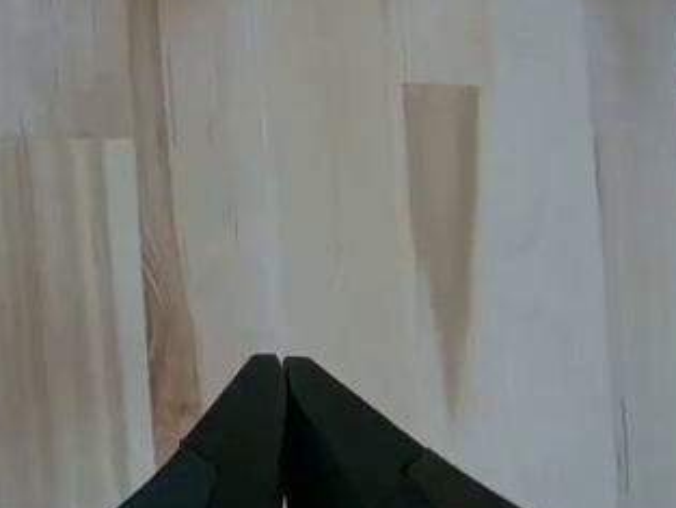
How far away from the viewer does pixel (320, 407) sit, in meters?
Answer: It's about 0.086 meters away.
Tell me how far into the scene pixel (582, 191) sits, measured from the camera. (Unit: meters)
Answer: About 0.280 meters from the camera.
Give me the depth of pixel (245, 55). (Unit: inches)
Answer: It's about 8.8 inches away.
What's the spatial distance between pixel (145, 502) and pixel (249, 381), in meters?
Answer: Estimated: 0.035 meters.
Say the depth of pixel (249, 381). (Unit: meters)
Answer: Somewhere near 0.094 meters.
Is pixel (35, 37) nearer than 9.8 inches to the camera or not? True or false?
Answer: True.
